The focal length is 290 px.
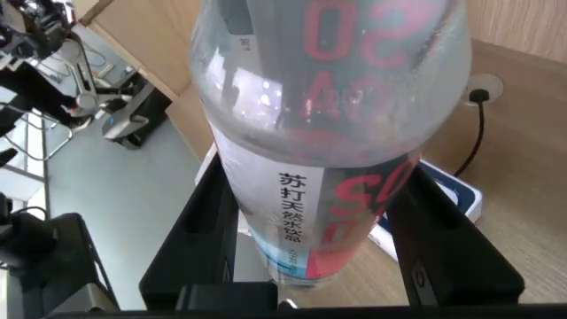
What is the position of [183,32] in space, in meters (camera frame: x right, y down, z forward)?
(-0.246, -0.315, 0.719)

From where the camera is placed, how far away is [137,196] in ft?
6.167

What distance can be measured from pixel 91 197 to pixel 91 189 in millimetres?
83

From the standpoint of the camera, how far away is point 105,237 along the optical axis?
1.816 metres

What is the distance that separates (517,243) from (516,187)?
0.067 metres

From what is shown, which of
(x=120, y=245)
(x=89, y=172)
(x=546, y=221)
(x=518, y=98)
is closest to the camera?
(x=546, y=221)

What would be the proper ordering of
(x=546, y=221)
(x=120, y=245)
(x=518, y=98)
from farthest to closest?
(x=120, y=245) > (x=518, y=98) > (x=546, y=221)

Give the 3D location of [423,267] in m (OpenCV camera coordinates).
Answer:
(0.038, 0.029, 0.077)

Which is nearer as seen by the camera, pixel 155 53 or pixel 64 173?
pixel 155 53

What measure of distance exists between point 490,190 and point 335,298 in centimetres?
23.6

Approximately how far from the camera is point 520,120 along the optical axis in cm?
37.4

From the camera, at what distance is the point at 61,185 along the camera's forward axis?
241.5 cm

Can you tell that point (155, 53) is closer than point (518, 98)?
No

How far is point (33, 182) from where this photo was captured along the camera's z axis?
2.544m

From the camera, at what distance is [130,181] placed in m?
1.997

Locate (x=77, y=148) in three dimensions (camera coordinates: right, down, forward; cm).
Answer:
(-186.9, -8.9, 261.2)

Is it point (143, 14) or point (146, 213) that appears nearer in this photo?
point (143, 14)

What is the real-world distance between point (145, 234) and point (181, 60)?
49.78 inches

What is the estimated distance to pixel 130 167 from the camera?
6.808 feet

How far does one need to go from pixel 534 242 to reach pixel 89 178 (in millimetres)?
2662

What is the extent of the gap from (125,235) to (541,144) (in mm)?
1953

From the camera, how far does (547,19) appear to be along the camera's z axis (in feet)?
1.193

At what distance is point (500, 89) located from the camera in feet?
1.326
